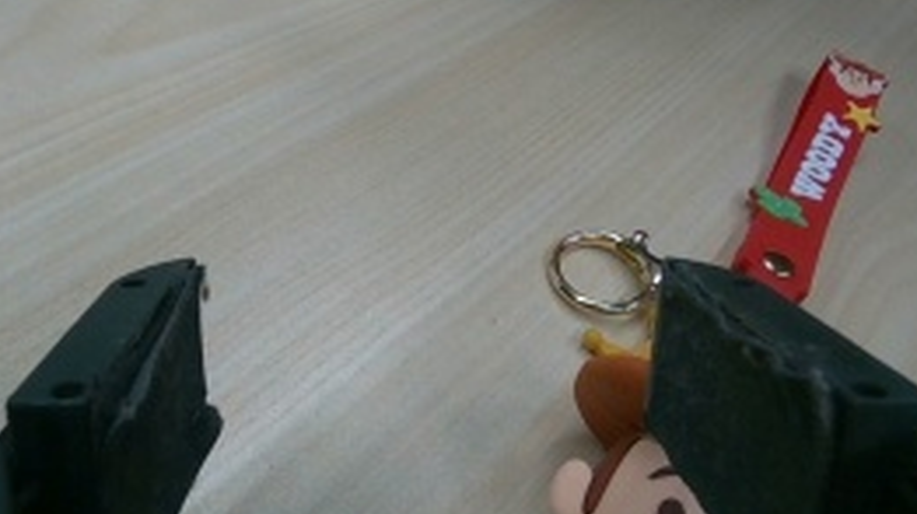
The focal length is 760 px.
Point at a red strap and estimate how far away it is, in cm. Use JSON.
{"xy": [792, 204], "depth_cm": 18.4}
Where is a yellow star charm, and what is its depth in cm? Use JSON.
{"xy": [859, 113], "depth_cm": 20.3}
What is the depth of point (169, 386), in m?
0.083
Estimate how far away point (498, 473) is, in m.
0.135
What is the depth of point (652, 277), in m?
0.165
